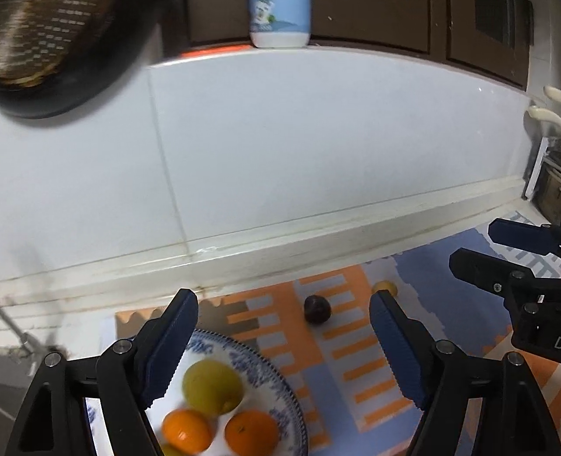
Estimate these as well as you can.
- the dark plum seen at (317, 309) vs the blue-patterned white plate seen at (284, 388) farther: The dark plum.
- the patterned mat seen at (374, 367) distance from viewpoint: 21.5 cm.
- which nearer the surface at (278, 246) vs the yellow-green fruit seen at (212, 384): The yellow-green fruit seen at (212, 384).
